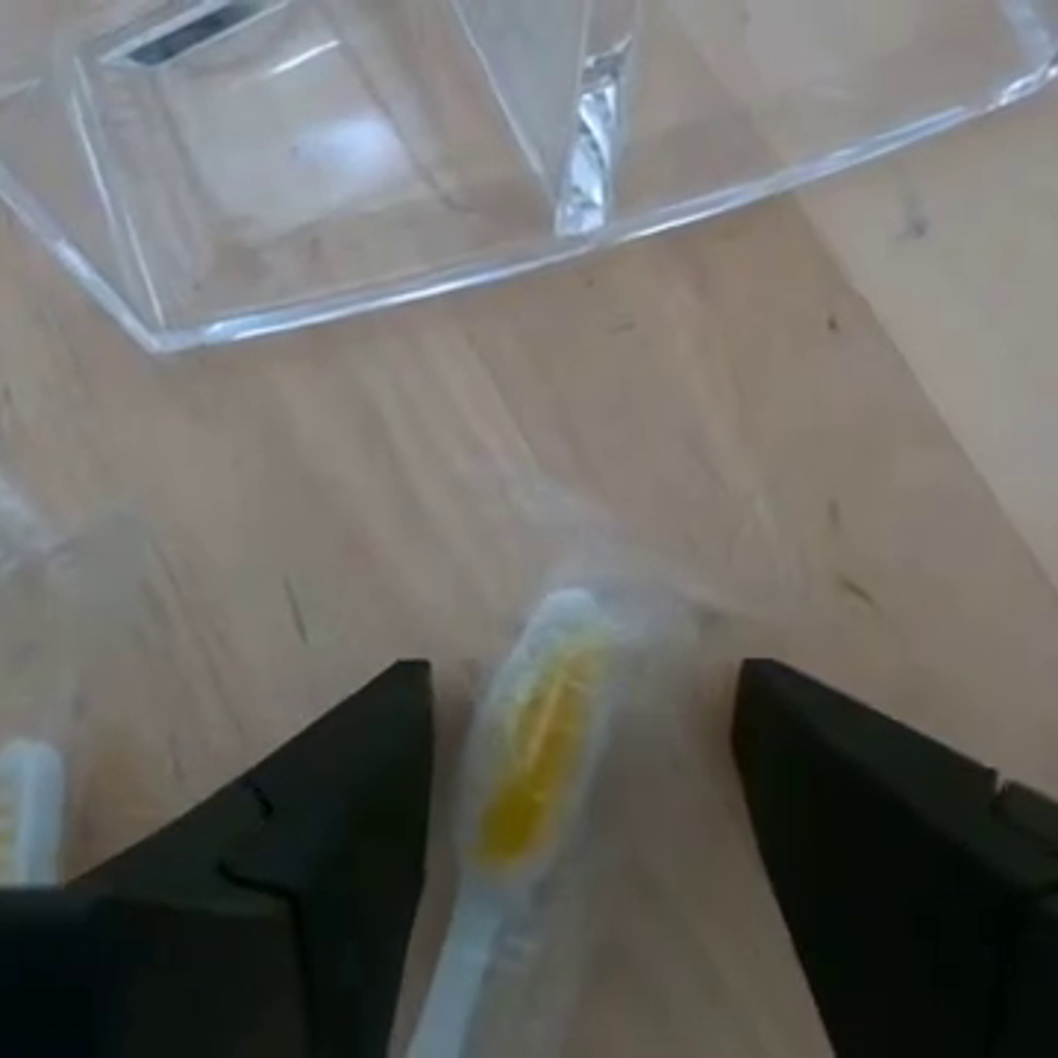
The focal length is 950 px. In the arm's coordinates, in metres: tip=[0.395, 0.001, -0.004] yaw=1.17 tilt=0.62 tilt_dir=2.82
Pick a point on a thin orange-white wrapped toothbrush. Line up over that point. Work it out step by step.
Thin orange-white wrapped toothbrush: at (536, 771)
Going straight down, the gripper lands at: (585, 692)
Offset right in the image ≈ -0.006 m
Offset up in the image ≈ -0.009 m
Image right, in the arm's axes = (cos(yaw), sin(yaw)) = (cos(1.17), sin(1.17)) = (0.390, 0.921)
Image up, in the arm's axes = (-sin(yaw), cos(yaw)) = (-0.921, 0.390)
Move = offset right × image right + offset up × image up = -0.006 × (0.390, 0.921) + (-0.009) × (-0.921, 0.390) = (0.006, -0.009) m
Goal = tip + move = (0.395, 0.001) + (0.006, -0.009) = (0.401, -0.008) m
Length of the move = √(0.006² + (-0.009)²) = 0.011 m
Lined up to begin with (within 0.02 m)? 0.011 < 0.02, so yes
